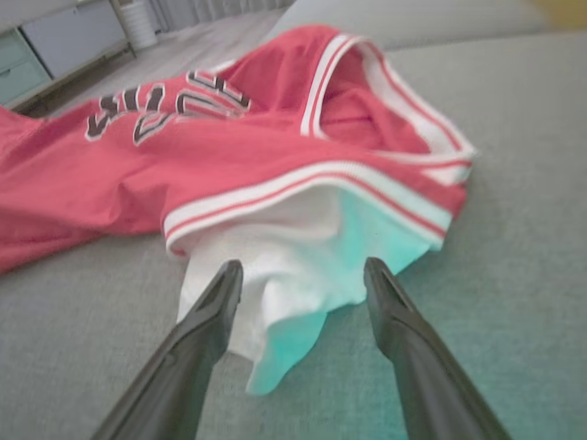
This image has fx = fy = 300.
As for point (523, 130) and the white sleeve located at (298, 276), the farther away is point (523, 130).
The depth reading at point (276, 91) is 24 cm.
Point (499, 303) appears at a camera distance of 12 cm.
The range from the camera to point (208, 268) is 15 cm.
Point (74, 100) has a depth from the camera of 210 cm.
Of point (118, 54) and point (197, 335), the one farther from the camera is point (118, 54).
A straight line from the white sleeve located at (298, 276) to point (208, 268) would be 5 cm long.
